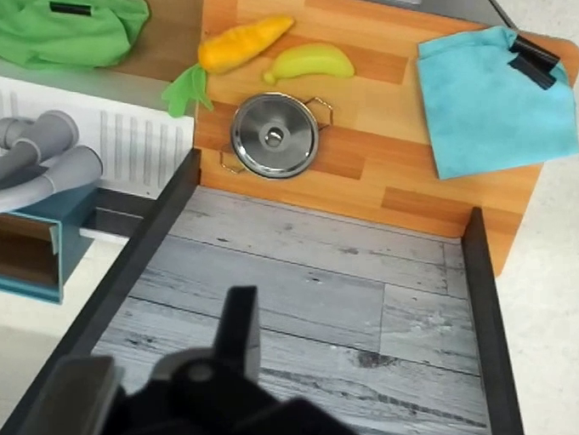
For my lab report, what is the width of the silver lid at (274, 127)? Round it. Reply in plain English.
Answer:
To fit around the silver lid at (274, 127), the fingers should spread 10 cm.
Would the blue cloth at (500, 123) go between two walls 18 cm apart?
Answer:
Yes
